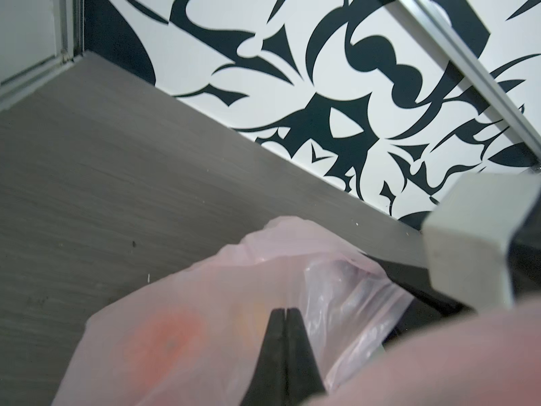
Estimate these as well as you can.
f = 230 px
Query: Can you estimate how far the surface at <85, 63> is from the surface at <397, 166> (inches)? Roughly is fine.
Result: 32 in
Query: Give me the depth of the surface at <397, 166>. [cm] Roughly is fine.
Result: Looks like 69 cm.
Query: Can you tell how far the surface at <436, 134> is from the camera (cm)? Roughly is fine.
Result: 61 cm or so.
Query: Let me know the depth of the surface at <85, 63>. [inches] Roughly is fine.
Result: Depth: 17 in.
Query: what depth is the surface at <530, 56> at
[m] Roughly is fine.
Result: The camera is 0.45 m from the surface at <530, 56>.
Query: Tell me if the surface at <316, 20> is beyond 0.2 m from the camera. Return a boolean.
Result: True
